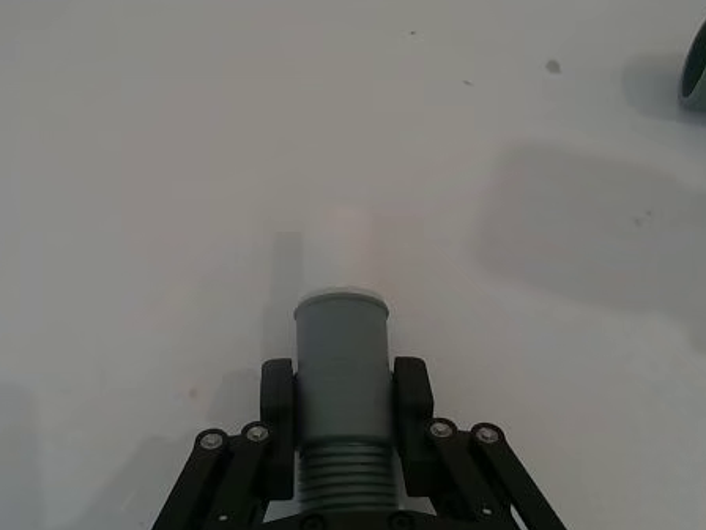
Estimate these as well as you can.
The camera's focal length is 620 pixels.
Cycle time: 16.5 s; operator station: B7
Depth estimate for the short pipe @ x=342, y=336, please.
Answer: Approx. 16.0 cm.
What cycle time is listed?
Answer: 16.5 s
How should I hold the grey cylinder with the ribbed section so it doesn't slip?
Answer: Grip it firmly around its smooth sides.
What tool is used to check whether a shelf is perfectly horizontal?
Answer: A spirit level
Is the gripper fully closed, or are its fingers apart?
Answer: Its fingers are apart, with a grey cylinder between them.
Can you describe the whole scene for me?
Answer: A black two-fingered gripper is at the bottom of the view, with a grey cylinder that has a ribbed section between its fingers. The surface below is pale, with a few small specks and some soft shadows. Part of another round, hollow object shows at the right edge.
